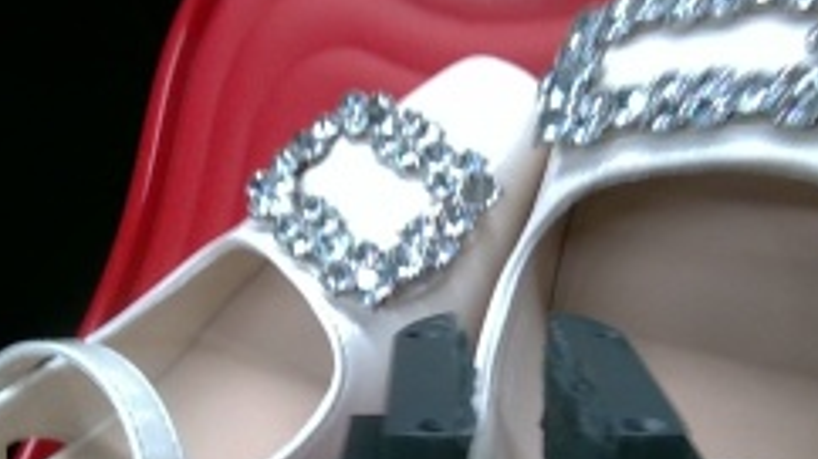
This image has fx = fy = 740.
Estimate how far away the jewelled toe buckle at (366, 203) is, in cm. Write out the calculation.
Actual size ≈ 4.0 cm
Edges: (307, 265), (438, 129)
Apparent size = √((438 - 307)² + (265 - 129)²) = 189 px
Distance from the camera = focal length × actual size / apparent size = 740 × 4.0 / 189 = 15.7 cm
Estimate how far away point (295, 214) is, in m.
0.159
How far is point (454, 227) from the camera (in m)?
0.146
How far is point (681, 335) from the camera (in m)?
0.162
